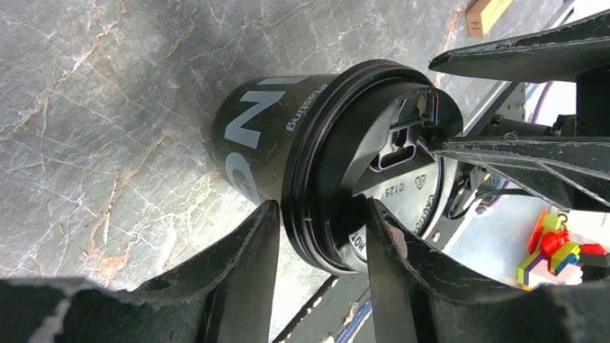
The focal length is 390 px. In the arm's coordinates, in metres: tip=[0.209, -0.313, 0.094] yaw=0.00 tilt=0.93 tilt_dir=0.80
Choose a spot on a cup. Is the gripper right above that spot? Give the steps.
Cup: pixel (271, 136)
Spot straight below the gripper: (320, 209)
Offset right in the picture ≈ -0.007 m
Offset up in the picture ≈ 0.027 m
Picture right, in the arm's axes = (cos(yaw), sin(yaw)) = (cos(0.00), sin(0.00)) = (1.000, 0.000)
Picture up, in the arm's axes = (-sin(yaw), cos(yaw)) = (0.000, 1.000)
Move = offset right × picture right + offset up × picture up = -0.007 × (1.000, 0.000) + 0.027 × (0.000, 1.000) = (-0.007, 0.027) m
Goal = tip + move = (0.209, -0.313) + (-0.007, 0.027) = (0.202, -0.286) m
Length of the move = √((-0.007)² + 0.027²) = 0.028 m
Lined up (within 0.02 m)? 0.028 ≥ 0.02, so no
